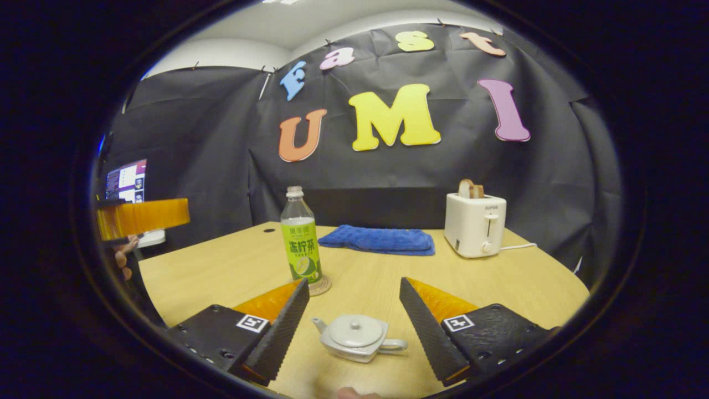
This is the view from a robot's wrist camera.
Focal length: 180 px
Work out how far the surface at (384,196) is from the camera's viewpoint. [centimetres] Format: JSON -> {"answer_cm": 63.2}
How far away does the bottle near (301,238) sit from the point where this was shot in centimetres? Format: JSON -> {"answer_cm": 27.8}
please estimate depth for the surface at (433,119)
[centimetres] Format: JSON -> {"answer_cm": 52.3}
When you look at this photo, can you tell me which of the two, the surface at (364,257) or the surface at (271,136), is positioned farther away from the camera that took it? Format: JSON -> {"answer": "surface at (271,136)"}
